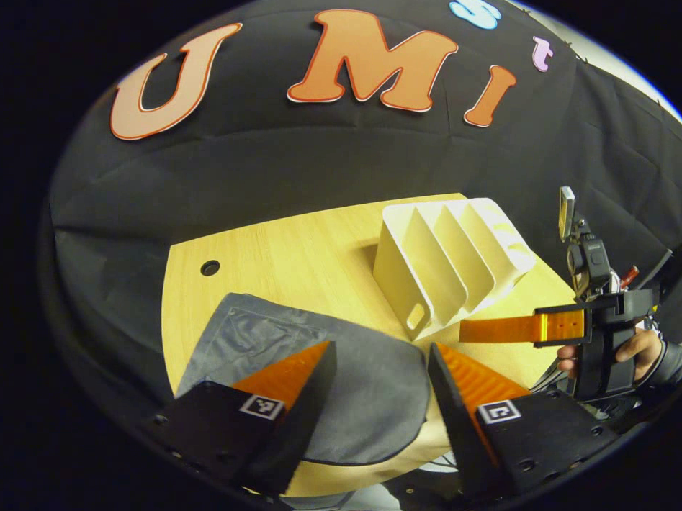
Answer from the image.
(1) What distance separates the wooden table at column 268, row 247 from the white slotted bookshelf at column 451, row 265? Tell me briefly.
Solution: Around 45.6 cm.
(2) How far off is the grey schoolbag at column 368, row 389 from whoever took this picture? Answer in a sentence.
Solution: Its depth is about 32.1 cm.
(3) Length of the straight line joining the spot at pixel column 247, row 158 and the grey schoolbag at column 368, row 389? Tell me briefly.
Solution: Best guess: 59.0 cm.
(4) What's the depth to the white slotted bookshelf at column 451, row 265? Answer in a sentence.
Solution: I'd estimate 37.5 cm.
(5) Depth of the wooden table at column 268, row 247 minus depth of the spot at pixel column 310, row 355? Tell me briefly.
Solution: 47.9 cm farther.
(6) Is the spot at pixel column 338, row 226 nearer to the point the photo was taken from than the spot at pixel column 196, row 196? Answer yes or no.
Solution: No
